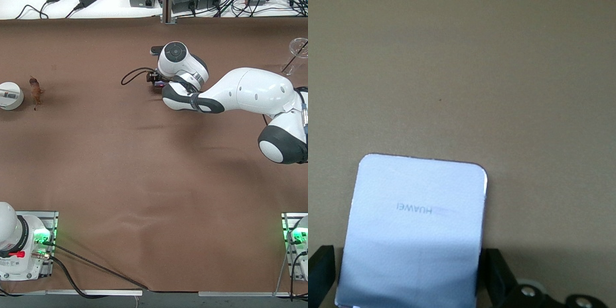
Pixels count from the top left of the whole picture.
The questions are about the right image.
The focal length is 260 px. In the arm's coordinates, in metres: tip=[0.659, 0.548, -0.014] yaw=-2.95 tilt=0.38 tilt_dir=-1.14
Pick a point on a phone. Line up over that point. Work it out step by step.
Phone: at (415, 225)
Going straight down, the gripper lands at: (413, 253)
Offset right in the picture ≈ 0.005 m
Offset up in the picture ≈ 0.017 m
Picture right, in the arm's axes = (cos(yaw), sin(yaw)) = (cos(-2.95), sin(-2.95)) = (-0.982, -0.190)
Picture up, in the arm's axes = (-sin(yaw), cos(yaw)) = (0.190, -0.982)
Move = offset right · picture right + offset up · picture up = 0.005 · (-0.982, -0.190) + 0.017 · (0.190, -0.982) = (-0.002, -0.018) m
Goal = tip + move = (0.659, 0.548) + (-0.002, -0.018) = (0.657, 0.530) m
Length of the move = √((-0.002)² + (-0.018)²) = 0.018 m
Already lined up (within 0.02 m)? 0.018 < 0.02, so yes
